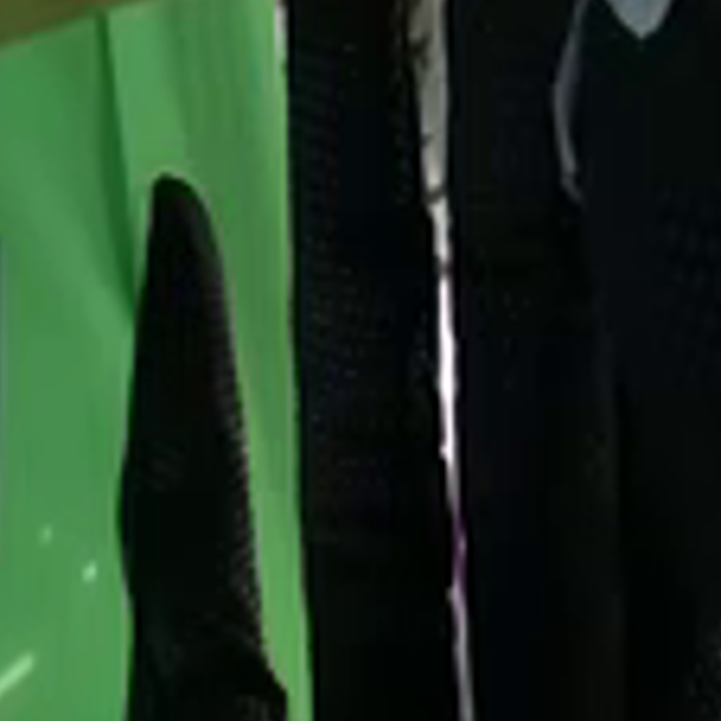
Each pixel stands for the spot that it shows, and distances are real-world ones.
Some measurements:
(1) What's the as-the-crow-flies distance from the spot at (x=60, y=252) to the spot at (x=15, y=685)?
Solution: About 1.3 ft.
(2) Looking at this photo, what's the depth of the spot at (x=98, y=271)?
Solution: 4.3 ft, roughly.
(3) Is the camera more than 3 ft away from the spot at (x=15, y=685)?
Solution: yes
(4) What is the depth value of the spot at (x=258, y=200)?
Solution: The depth is 4.7 ft.
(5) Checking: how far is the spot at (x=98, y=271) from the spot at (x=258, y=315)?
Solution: Straight line: 1.0 ft.
